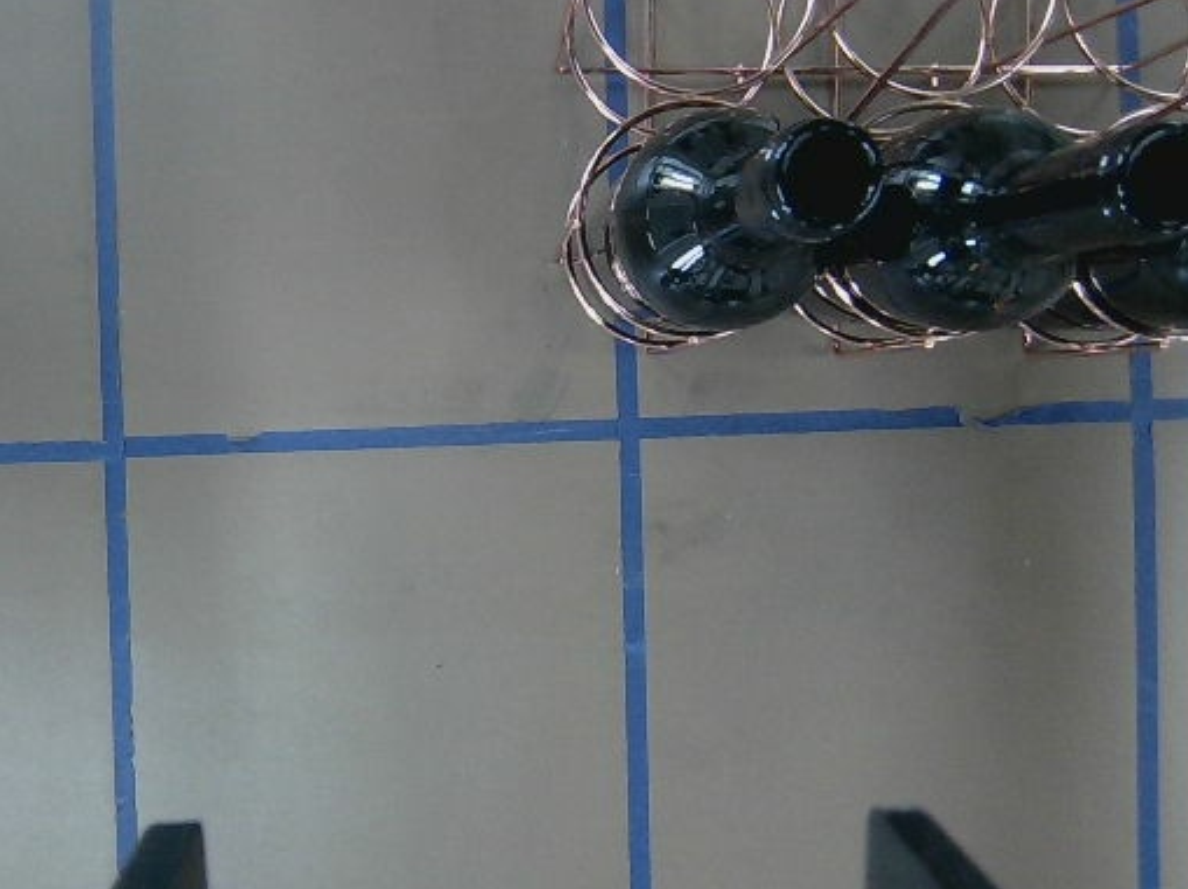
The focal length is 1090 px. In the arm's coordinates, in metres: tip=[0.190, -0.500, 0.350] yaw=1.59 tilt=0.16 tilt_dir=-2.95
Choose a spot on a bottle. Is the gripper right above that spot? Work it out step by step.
Bottle: pixel (706, 208)
Spot straight below the gripper: (498, 594)
Offset right in the picture ≈ 0.064 m
Offset up in the picture ≈ 0.134 m
Picture right, in the arm's axes = (cos(yaw), sin(yaw)) = (cos(1.59), sin(1.59)) = (-0.019, 1.000)
Picture up, in the arm's axes = (-sin(yaw), cos(yaw)) = (-1.000, -0.019)
Move = offset right × picture right + offset up × picture up = 0.064 × (-0.019, 1.000) + 0.134 × (-1.000, -0.019) = (-0.135, 0.061) m
Target = tip + move = (0.190, -0.500) + (-0.135, 0.061) = (0.055, -0.439) m
Distance to move = √((-0.135)² + 0.061²) = 0.148 m
Lined up (within 0.02 m)? 0.148 ≥ 0.02, so no
